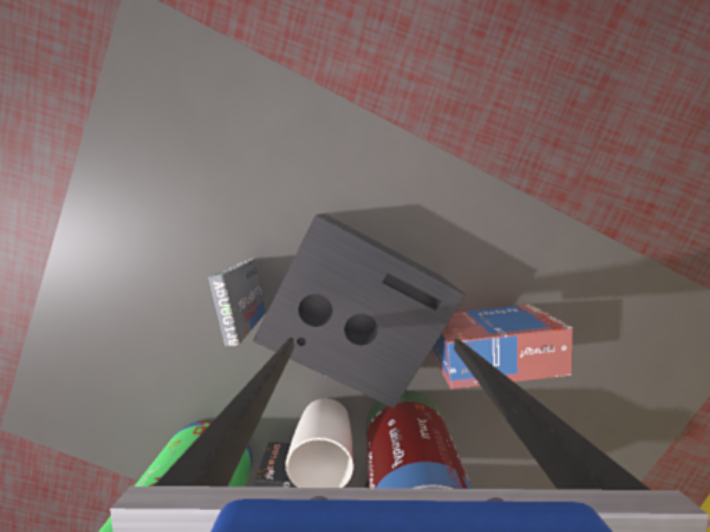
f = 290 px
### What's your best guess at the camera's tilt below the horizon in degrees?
About 79°.

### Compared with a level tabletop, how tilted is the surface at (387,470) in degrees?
About 90°.

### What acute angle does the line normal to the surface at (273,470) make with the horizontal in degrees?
About 0°.

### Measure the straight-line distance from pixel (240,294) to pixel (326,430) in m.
About 0.12 m.

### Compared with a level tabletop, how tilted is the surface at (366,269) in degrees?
About 0°.

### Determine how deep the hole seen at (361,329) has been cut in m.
About 0.02 m.

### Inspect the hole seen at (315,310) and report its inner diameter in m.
About 0.02 m.

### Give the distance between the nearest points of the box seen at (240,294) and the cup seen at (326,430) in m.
About 0.08 m.

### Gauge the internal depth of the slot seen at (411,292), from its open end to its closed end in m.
About 0.01 m.

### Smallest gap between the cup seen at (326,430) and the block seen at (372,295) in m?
About 0.04 m.

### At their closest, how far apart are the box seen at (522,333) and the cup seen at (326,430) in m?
About 0.09 m.

